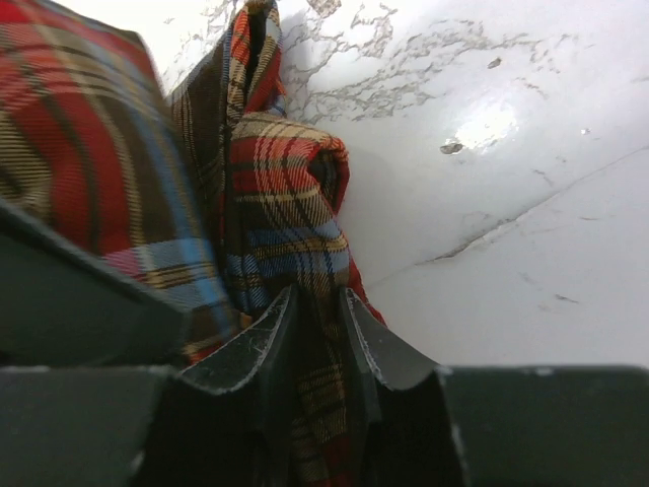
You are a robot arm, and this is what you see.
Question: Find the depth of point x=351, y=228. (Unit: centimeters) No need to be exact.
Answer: about 16 cm

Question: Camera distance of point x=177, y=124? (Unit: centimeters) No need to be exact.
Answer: about 16 cm

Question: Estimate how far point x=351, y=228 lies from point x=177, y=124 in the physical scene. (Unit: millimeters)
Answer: about 81 mm

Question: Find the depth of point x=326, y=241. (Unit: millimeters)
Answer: about 132 mm

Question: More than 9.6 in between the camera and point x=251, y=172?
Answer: nope

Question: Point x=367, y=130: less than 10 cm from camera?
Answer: nope

